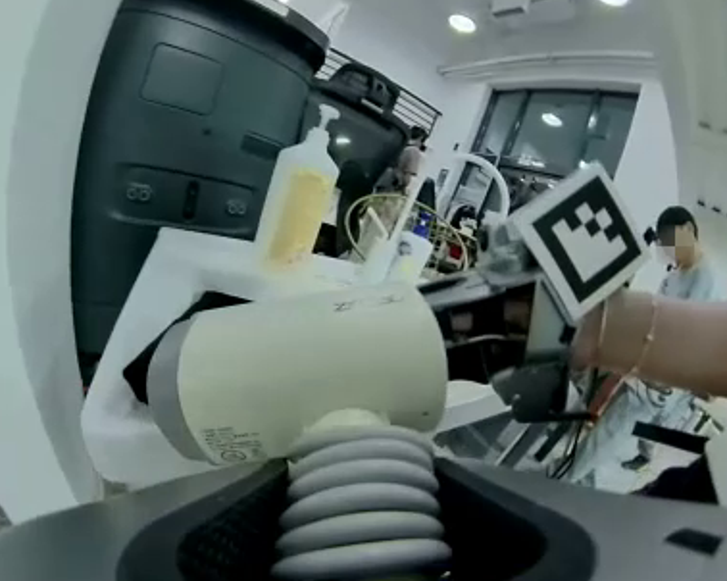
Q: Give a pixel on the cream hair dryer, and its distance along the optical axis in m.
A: [302, 376], 0.09 meters
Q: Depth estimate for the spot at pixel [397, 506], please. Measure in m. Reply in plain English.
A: That's 0.07 meters.
